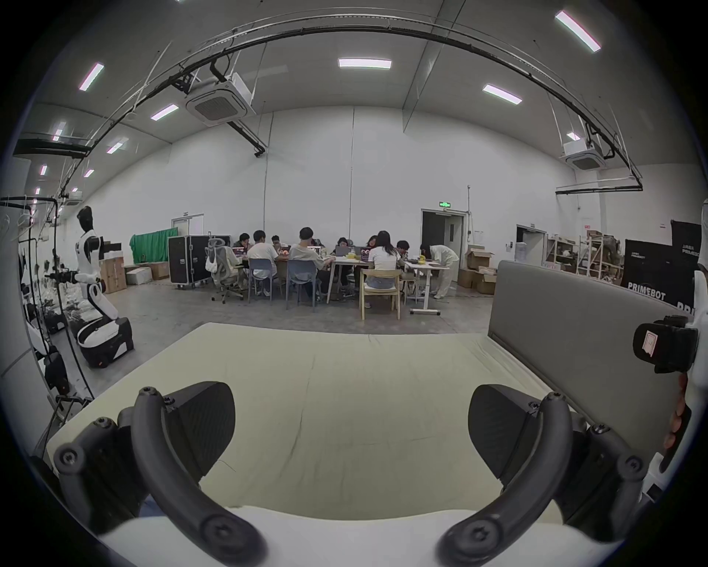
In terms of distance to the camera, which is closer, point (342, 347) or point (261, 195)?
point (342, 347)

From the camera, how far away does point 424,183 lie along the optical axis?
5498 millimetres

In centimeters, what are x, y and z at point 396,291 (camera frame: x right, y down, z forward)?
(60.1, 10.2, 293.2)

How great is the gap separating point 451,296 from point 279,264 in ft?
12.042

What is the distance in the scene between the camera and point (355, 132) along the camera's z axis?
16.977ft

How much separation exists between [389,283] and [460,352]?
6.198 feet

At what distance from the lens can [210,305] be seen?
10.191ft

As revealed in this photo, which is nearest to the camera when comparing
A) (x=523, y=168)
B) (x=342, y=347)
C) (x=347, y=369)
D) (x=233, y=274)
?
(x=347, y=369)

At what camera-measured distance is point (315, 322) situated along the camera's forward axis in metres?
2.756

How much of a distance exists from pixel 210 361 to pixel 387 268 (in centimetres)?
236.8

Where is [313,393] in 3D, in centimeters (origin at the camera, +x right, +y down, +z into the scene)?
(-15.3, 41.6, 72.1)

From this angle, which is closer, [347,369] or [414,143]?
[347,369]

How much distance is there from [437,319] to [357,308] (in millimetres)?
1308

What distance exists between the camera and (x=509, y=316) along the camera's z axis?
1014 mm

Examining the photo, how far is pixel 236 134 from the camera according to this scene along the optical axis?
5.064 metres

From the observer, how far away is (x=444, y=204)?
5618 mm

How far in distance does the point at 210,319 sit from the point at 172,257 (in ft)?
9.281

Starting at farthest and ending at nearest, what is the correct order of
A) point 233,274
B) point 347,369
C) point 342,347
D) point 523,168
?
point 523,168
point 233,274
point 342,347
point 347,369

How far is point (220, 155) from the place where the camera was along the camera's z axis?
5.190 m

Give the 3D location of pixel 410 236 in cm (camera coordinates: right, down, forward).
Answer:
(163.1, -140.4, 581.7)

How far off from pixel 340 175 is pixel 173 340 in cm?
551.5

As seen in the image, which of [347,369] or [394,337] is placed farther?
[394,337]

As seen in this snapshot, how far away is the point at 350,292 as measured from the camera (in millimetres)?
4359
